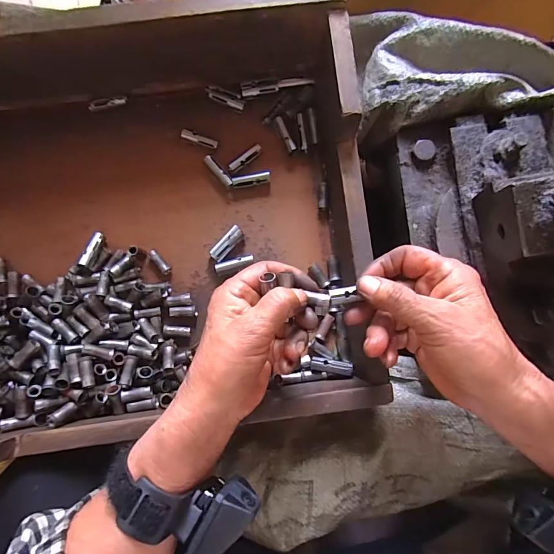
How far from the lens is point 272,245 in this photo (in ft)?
1.180

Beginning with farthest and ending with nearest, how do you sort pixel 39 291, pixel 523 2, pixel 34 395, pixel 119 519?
pixel 523 2, pixel 39 291, pixel 34 395, pixel 119 519

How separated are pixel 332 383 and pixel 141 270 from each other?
0.208 m

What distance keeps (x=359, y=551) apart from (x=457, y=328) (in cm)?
44.1

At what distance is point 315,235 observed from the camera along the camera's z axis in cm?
36.2

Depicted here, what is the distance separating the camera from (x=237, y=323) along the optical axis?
0.242 metres

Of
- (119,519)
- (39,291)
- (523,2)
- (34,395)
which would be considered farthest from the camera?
(523,2)

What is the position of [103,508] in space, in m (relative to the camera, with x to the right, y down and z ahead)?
(-0.114, 0.152, 0.238)

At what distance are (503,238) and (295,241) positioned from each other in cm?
17.2

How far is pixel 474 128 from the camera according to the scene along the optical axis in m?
0.316

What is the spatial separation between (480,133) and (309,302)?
0.208 meters

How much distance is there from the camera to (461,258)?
0.315 metres

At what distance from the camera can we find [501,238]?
275mm

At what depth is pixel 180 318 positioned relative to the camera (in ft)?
1.121

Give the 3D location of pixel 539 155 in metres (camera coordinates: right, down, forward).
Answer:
(0.217, -0.100, 0.310)

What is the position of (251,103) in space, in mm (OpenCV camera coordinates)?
(-25, -172, 365)

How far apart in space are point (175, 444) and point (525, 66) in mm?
414

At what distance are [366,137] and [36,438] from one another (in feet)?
1.278

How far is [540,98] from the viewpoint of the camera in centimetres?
31.0

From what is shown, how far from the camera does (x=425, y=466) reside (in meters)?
0.324

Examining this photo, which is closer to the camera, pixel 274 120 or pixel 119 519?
pixel 119 519

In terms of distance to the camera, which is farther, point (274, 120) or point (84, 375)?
point (274, 120)

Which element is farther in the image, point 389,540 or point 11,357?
point 389,540
